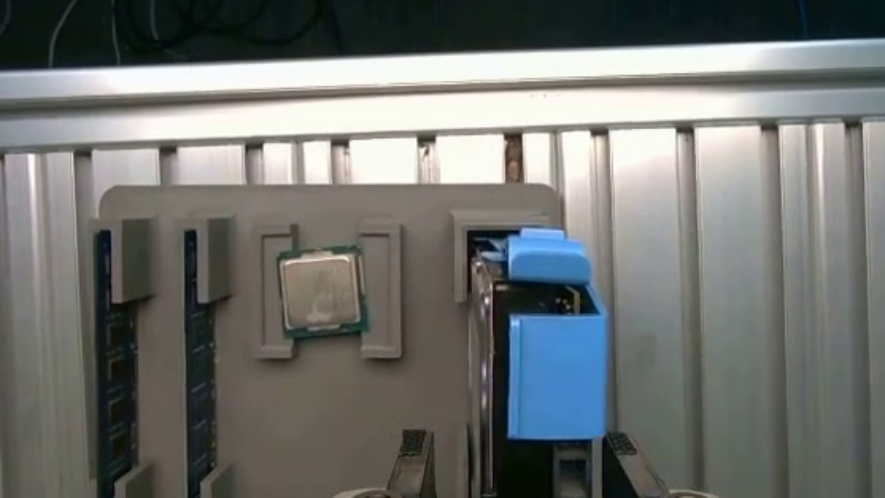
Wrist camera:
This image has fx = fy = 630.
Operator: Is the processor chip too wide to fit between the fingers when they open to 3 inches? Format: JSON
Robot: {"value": false}
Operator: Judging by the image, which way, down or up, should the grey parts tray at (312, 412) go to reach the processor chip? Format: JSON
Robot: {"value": "up"}
